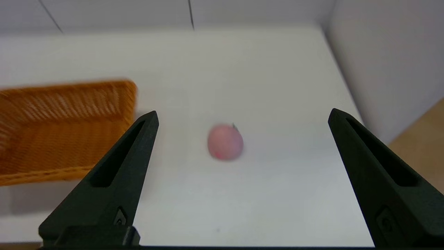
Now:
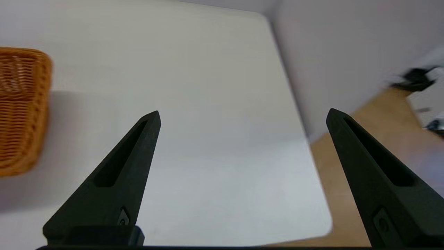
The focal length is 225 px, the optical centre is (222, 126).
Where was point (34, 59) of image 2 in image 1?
[125, 87]
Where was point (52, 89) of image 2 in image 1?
[137, 107]
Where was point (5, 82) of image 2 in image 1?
[106, 105]
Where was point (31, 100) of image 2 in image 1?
[123, 116]
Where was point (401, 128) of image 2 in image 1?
out of view
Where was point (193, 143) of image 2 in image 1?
[251, 151]
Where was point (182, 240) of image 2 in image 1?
[242, 241]
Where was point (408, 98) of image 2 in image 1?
out of view
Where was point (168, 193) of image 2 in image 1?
[228, 197]
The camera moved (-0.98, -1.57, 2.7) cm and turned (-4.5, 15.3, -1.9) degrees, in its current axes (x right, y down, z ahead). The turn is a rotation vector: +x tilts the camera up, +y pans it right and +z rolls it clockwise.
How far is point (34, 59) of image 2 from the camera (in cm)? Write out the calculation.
Same point in image 1: (125, 87)
Lens distortion: small
With the camera's turn undone = (125, 87) rotated by (4.5, -15.3, 1.9) degrees = (41, 55)
Shift in x = 41 − 34 = 7 px, too small to triangulate
Depth ≈ 31.5 cm
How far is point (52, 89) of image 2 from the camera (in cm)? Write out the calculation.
Same point in image 1: (137, 107)
Lens distortion: small
With the camera's turn undone = (137, 107) rotated by (4.5, -15.3, 1.9) degrees = (58, 80)
Shift in y = 80 − 89 = -9 px, too small to triangulate
Depth ≈ 38.9 cm
